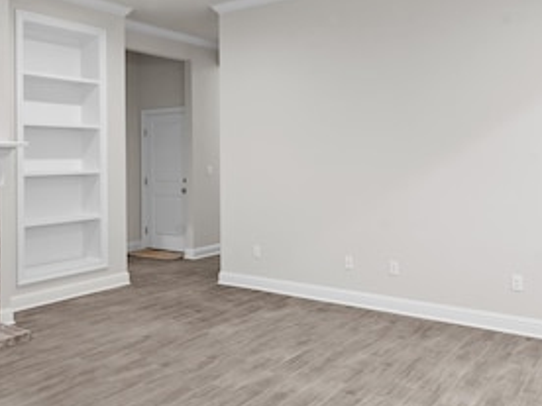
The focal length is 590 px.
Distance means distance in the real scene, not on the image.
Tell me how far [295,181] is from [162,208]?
312cm

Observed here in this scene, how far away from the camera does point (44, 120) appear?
5.54 m

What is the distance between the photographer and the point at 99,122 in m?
5.75

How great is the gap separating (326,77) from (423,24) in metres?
0.95

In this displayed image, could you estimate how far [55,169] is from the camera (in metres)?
5.65

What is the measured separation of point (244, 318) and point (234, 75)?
8.34 ft

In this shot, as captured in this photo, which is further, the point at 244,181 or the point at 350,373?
the point at 244,181

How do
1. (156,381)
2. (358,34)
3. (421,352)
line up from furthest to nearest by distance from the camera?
(358,34), (421,352), (156,381)

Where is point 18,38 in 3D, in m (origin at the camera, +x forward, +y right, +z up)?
(4.87, -2.25, 1.47)

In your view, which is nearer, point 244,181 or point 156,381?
point 156,381

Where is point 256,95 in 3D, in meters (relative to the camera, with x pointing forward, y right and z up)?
(6.04, -0.17, 1.11)

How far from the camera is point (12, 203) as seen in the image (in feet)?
15.8

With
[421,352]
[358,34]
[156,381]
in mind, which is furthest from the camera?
[358,34]

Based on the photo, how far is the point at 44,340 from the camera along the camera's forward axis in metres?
4.25

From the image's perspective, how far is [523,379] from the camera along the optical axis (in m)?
4.04

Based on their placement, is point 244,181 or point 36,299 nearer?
point 36,299

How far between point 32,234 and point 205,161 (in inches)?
117

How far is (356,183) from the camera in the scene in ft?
18.2

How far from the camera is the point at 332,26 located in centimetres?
559

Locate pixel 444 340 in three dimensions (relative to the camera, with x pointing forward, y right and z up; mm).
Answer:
(4754, 1212, -977)

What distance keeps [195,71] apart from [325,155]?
281 cm

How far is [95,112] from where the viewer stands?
5.77m

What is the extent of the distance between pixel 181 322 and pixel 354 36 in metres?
2.96
